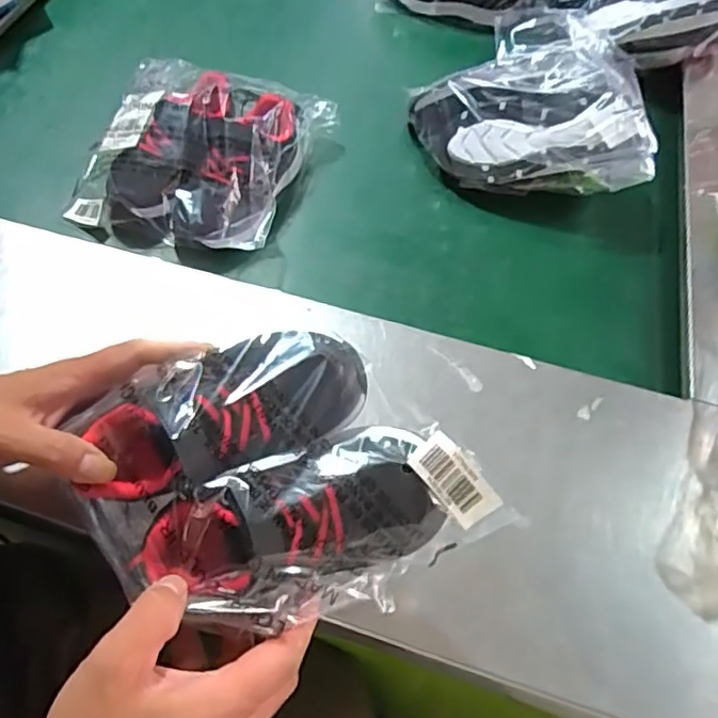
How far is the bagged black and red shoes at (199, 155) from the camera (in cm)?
63.4
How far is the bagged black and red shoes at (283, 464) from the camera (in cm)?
35.9
